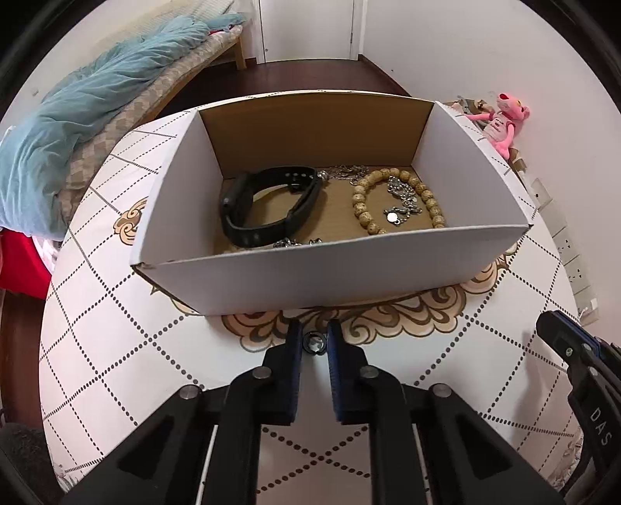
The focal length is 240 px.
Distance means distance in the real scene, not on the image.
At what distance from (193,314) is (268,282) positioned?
7.3cm

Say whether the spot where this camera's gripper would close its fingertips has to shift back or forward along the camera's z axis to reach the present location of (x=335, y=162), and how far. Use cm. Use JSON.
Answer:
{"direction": "forward", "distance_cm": 4.9}

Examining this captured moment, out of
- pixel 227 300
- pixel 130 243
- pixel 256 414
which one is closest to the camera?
pixel 256 414

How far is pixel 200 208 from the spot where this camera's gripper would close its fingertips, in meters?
0.097

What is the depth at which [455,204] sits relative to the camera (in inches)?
5.62

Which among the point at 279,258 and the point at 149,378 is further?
the point at 149,378

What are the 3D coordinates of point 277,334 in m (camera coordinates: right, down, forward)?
(-0.020, 0.040, 0.129)

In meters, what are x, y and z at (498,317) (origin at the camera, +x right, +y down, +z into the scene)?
(0.134, 0.038, 0.130)

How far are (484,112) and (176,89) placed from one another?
3.561 ft

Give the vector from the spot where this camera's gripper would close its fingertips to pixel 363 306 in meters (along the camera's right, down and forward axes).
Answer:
(0.030, -0.010, 0.007)

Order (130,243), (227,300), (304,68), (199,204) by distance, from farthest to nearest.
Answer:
1. (304,68)
2. (130,243)
3. (199,204)
4. (227,300)

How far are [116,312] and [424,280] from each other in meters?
0.210

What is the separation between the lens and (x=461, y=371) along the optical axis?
0.379ft

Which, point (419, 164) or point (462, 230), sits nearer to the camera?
point (462, 230)

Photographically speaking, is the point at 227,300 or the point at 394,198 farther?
the point at 394,198

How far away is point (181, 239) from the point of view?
106mm

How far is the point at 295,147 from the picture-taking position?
0.164m

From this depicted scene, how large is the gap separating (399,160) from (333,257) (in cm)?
15.0

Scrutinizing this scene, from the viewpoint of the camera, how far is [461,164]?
126 mm

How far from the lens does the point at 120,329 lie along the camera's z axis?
4.92 inches

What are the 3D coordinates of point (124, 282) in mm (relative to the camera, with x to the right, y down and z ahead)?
(-146, 14, 142)

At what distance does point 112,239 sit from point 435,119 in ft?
0.952

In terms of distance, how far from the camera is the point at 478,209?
0.394ft

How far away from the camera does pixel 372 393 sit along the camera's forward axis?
0.070m

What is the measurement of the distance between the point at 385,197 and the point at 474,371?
141 millimetres

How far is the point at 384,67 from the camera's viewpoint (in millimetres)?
1249

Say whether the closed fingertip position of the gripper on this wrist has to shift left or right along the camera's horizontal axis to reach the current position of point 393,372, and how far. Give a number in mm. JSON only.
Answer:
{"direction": "right", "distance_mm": 46}
